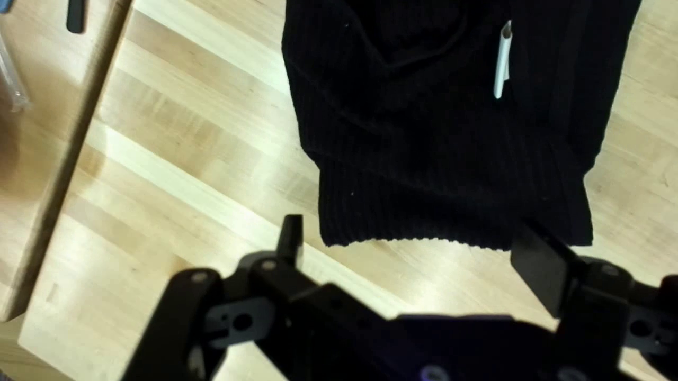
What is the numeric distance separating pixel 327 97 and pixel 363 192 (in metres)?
0.070

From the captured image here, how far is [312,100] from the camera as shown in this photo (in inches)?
10.67

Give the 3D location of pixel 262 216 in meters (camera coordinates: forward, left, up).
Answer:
(0.345, 0.068, -0.022)

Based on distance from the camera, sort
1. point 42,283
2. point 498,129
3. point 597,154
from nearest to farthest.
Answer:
1. point 498,129
2. point 597,154
3. point 42,283

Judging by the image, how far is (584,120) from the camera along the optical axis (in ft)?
0.874

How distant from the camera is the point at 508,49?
0.242 metres

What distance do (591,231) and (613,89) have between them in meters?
0.098

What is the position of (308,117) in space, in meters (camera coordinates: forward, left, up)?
(0.276, 0.023, 0.052)

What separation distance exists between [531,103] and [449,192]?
79mm

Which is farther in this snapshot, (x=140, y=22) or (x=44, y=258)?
(x=44, y=258)

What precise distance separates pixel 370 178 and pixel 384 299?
12.7 centimetres

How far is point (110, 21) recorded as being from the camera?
330mm

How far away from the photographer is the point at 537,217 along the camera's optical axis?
26.3 cm

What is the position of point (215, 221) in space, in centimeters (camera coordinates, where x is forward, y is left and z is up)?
(35.4, 11.4, -2.7)

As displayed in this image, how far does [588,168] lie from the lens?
0.904 ft

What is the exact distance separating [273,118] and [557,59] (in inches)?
8.30

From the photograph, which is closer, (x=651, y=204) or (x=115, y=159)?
(x=651, y=204)

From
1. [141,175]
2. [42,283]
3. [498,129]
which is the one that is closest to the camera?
[498,129]

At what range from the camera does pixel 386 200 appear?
0.898ft

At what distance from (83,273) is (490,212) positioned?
1.289 feet

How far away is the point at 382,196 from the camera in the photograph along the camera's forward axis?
0.898ft

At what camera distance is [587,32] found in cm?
25.4

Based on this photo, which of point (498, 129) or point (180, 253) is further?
point (180, 253)
